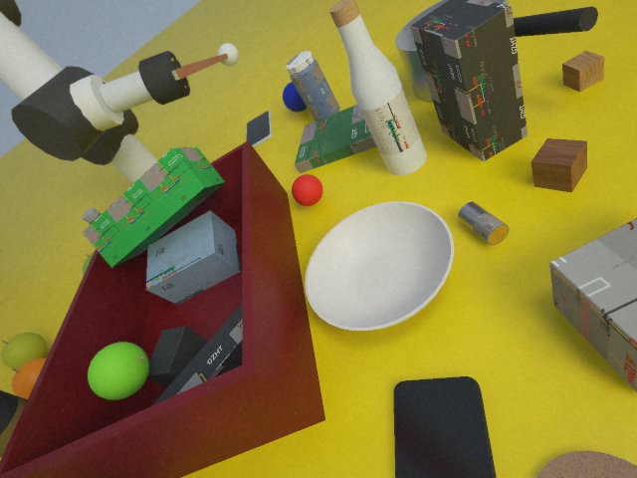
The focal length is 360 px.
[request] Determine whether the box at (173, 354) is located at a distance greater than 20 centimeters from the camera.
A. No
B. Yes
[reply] B
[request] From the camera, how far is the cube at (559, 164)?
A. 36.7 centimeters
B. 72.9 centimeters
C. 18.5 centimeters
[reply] A
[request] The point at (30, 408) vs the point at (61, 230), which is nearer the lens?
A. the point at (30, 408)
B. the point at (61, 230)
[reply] A
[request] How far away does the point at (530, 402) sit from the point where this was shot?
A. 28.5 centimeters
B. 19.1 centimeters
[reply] A
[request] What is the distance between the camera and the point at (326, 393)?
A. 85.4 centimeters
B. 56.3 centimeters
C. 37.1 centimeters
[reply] C
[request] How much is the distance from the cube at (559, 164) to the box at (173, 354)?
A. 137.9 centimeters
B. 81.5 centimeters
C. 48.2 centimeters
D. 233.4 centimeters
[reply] C
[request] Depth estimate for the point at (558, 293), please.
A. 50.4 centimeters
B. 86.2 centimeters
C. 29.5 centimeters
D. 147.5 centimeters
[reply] C
